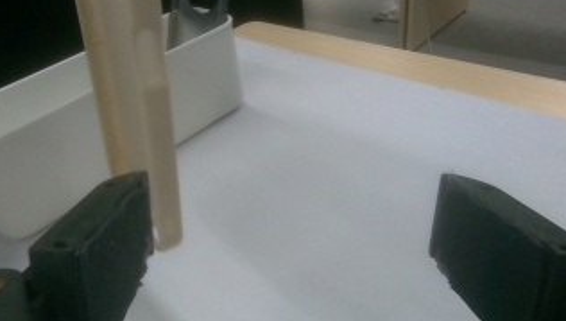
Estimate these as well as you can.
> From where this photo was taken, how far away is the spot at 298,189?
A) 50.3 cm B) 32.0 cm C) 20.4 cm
B
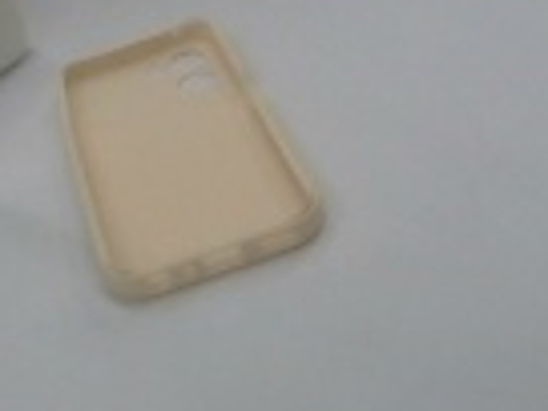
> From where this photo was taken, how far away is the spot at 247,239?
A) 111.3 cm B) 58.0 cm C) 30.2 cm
C
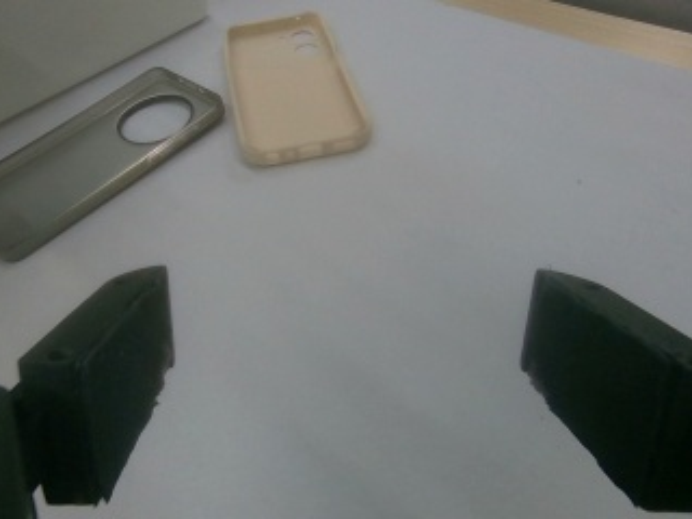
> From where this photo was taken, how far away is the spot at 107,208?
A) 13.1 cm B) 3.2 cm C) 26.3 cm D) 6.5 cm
C
